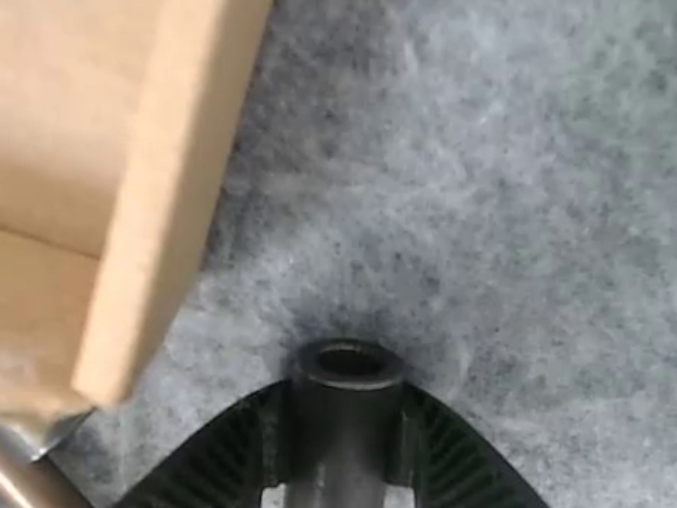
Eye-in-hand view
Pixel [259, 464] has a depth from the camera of 10.2 centimeters.
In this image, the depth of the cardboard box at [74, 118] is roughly 10.9 centimeters.
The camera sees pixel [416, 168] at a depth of 10.9 centimeters.
